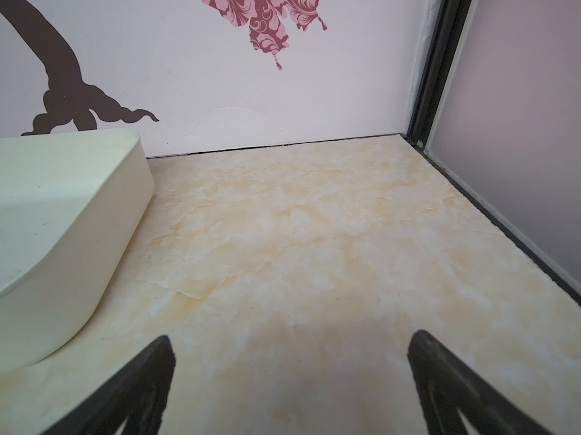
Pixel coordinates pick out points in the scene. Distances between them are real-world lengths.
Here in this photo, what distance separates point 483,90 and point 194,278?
0.45m

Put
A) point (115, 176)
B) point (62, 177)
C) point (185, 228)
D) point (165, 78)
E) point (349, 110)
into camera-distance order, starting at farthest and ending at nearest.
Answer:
point (349, 110) → point (165, 78) → point (62, 177) → point (185, 228) → point (115, 176)

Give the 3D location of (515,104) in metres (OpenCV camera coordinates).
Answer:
(0.284, -0.134, 0.301)

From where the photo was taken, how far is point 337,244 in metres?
0.26

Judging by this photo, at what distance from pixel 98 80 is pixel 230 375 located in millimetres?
465

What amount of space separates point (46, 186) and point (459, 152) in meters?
0.63

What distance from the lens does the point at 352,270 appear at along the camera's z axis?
0.777ft

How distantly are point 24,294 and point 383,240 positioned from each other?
0.944 feet

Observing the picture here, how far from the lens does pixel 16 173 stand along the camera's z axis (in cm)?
33.1

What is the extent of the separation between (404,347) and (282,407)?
3.80 inches

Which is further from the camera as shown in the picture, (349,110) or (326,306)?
(349,110)

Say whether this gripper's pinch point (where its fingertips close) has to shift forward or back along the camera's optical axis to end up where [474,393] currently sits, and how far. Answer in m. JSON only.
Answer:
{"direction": "back", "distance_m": 0.031}

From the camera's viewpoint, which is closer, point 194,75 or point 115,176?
point 115,176

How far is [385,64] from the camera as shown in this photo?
42.7 centimetres

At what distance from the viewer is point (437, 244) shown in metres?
0.26

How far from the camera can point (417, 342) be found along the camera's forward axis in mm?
93

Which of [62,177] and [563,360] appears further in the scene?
[62,177]

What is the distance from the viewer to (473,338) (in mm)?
189

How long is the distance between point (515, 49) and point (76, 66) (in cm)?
62.3

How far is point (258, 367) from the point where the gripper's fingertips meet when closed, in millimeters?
104

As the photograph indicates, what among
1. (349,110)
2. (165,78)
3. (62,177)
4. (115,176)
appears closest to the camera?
(115,176)

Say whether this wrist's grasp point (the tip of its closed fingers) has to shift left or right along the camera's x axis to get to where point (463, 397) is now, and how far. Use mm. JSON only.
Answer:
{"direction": "right", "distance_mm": 48}

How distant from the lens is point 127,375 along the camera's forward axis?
75 millimetres

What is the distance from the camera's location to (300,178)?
358 mm

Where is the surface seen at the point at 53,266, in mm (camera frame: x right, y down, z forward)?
(-163, 31, 170)

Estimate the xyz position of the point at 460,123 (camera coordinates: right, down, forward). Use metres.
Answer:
(0.277, -0.144, 0.390)

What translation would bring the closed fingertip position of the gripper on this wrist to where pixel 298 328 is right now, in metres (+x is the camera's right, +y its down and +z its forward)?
(0.007, 0.037, 0.104)
